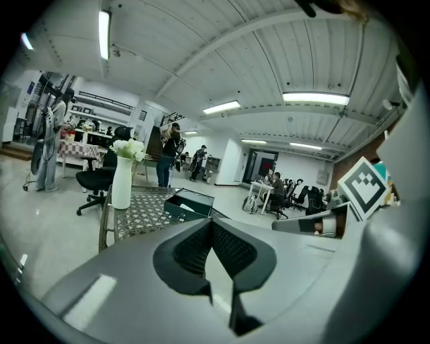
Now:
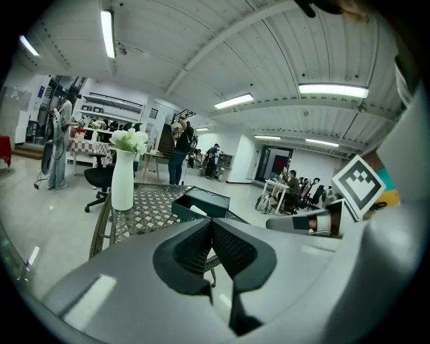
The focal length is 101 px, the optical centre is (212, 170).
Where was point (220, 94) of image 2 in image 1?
[208, 99]
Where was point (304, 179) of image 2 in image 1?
[289, 181]
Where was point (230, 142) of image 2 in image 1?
[218, 145]
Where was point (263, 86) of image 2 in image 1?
[250, 93]
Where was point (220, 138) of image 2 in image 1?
[208, 141]
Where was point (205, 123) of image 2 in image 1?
[194, 126]
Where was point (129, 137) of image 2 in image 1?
[129, 146]
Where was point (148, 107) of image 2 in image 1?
[137, 109]
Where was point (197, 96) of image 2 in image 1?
[186, 100]
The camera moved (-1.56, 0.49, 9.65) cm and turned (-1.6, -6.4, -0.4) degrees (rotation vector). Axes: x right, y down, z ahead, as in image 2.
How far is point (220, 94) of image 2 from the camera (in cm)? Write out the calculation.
In image 1: (208, 99)
Lens distortion: too large to triangulate
Depth by eye ≈ 254.1 cm
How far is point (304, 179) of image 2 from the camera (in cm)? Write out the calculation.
In image 1: (289, 181)
Lens distortion: too large to triangulate
Depth by eye ≈ 282.1 cm
